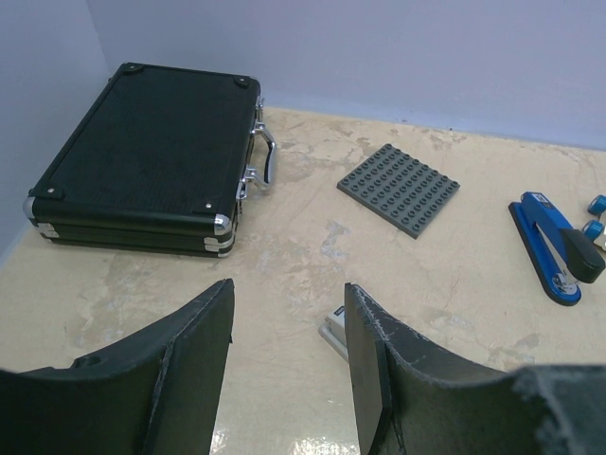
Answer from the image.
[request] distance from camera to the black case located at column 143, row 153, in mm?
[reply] Maybe 419 mm.
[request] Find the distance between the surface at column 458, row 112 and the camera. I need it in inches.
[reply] 24.6 in, roughly.
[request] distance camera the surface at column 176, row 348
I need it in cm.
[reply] Around 8.2 cm.
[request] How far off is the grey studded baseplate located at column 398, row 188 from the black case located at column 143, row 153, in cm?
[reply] I'd say 32.4 cm.
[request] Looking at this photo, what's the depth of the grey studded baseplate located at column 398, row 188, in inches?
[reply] Somewhere near 19.9 in.
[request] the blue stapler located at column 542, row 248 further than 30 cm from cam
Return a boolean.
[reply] true
